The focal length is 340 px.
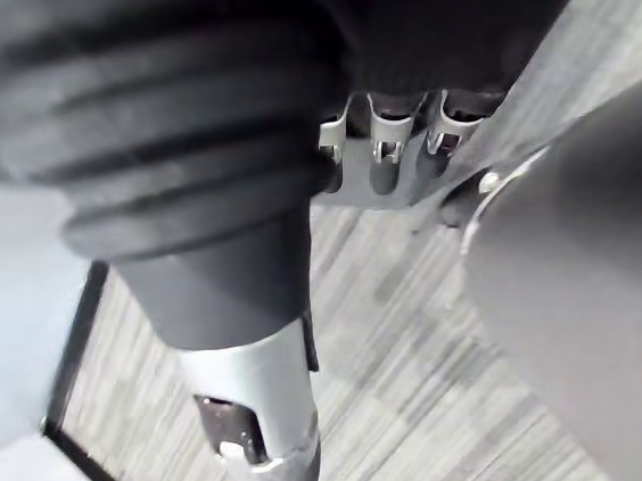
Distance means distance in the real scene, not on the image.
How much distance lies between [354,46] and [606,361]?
0.080m

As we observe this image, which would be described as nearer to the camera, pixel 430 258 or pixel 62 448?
pixel 430 258

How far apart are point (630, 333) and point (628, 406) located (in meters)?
0.014

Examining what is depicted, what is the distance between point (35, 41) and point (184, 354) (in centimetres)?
4.6

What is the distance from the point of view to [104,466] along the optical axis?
95.3 centimetres

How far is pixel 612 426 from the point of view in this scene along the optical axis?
0.212 feet

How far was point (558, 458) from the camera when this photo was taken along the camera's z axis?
1.778 ft

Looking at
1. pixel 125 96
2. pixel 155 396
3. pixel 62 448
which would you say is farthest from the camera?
pixel 62 448

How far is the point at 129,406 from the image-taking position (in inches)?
34.59

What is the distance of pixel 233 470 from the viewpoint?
0.073 m

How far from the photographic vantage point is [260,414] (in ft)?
0.202

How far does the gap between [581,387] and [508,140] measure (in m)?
0.543

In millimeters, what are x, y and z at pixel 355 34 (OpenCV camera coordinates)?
(6, -36, 63)

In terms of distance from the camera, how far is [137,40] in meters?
0.041

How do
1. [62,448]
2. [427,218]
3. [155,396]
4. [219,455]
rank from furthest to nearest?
[62,448] → [155,396] → [427,218] → [219,455]

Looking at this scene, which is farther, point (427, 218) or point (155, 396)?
point (155, 396)

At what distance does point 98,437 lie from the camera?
3.088 ft

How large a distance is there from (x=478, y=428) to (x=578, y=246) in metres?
0.646

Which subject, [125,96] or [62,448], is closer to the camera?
[125,96]

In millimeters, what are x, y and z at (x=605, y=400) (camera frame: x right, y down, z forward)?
(58, 33, 67)

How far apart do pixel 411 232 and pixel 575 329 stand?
0.522 meters

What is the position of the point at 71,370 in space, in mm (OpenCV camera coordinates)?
(-656, 341, 896)

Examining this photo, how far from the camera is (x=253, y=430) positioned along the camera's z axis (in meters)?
0.063
